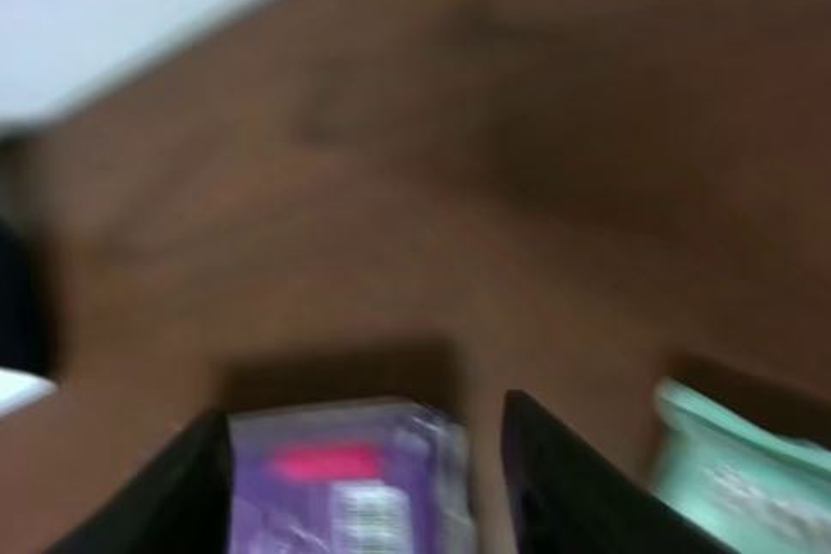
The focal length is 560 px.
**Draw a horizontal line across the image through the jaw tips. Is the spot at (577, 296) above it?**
Yes.

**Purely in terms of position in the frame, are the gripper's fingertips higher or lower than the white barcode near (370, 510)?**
In the frame, the gripper's fingertips appear higher than the white barcode near (370, 510).

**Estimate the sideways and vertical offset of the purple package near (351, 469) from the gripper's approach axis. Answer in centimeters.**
It's 0.1 cm left and 7.9 cm down in the gripper's frame.

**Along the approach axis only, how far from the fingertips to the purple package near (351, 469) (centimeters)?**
7.0 cm from the fingertips.

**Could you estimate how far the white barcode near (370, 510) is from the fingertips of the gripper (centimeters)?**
10.7 cm.

